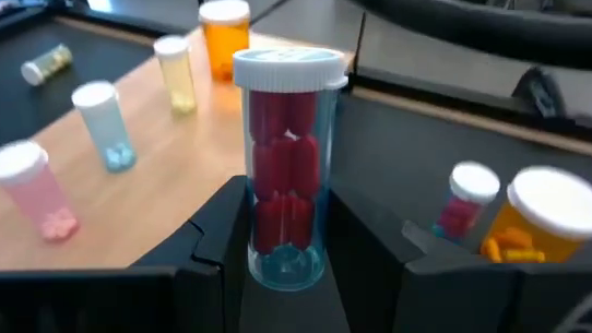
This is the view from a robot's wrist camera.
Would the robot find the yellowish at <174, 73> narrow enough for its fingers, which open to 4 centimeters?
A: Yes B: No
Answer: A
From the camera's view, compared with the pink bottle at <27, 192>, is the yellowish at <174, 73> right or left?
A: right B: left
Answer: A
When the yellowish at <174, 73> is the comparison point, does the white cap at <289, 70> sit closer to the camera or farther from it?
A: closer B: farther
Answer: A
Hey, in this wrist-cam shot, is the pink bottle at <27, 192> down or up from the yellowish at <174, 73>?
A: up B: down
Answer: B
